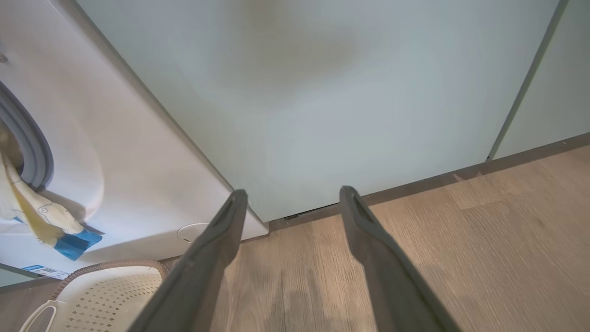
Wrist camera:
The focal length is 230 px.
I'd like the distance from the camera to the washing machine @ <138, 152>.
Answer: 27.4cm
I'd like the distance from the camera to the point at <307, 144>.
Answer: 30.0cm
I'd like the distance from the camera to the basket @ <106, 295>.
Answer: 46.7cm
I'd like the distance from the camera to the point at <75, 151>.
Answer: 28.0cm
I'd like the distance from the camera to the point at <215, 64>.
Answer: 20.8cm
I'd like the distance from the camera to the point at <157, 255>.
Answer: 50.2cm
